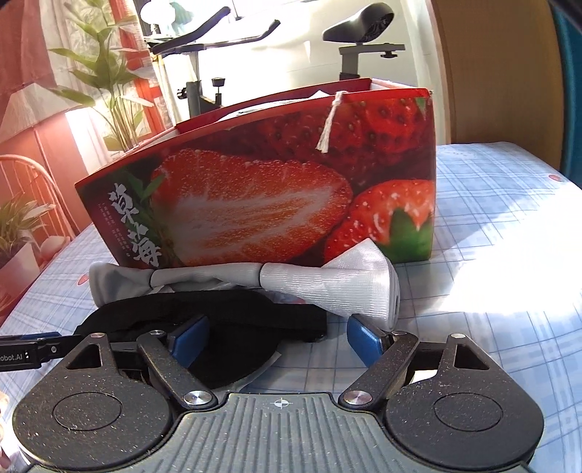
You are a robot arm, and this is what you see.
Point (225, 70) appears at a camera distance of 1018 millimetres.
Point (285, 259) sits 211 millimetres from the camera.
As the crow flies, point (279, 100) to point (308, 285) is 277 millimetres.
